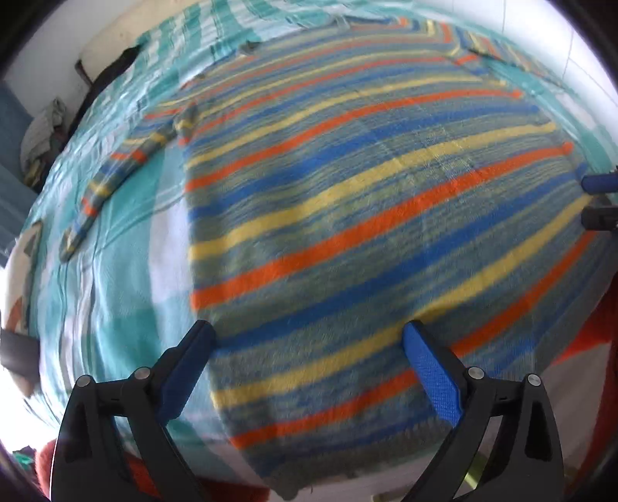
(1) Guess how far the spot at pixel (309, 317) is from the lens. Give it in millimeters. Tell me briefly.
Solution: The spot at pixel (309, 317) has a depth from the camera of 113 millimeters.
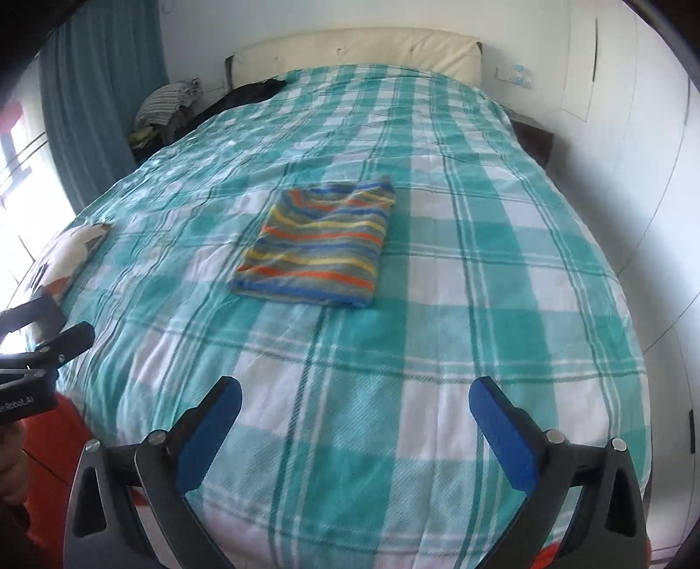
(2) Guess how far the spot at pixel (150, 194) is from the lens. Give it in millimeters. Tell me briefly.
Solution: The spot at pixel (150, 194) has a depth from the camera of 608 millimeters.
